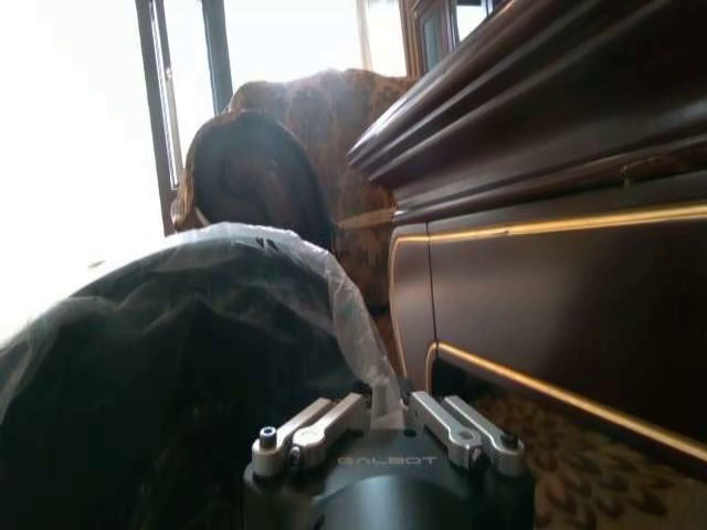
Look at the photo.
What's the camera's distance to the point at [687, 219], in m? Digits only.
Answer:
0.176
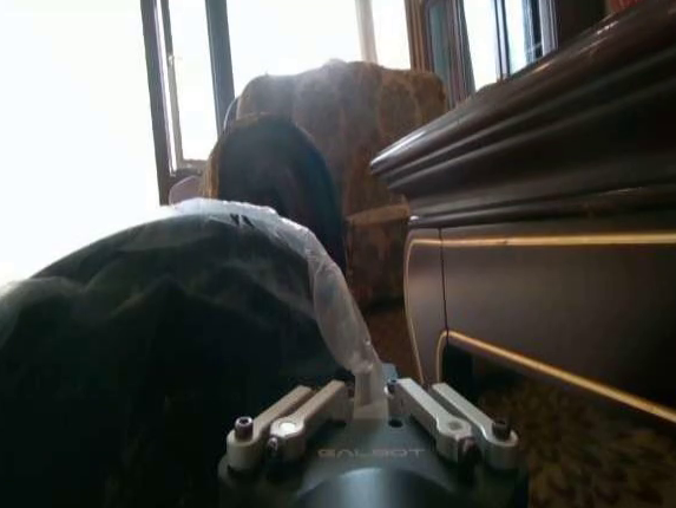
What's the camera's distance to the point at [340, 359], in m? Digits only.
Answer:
0.220
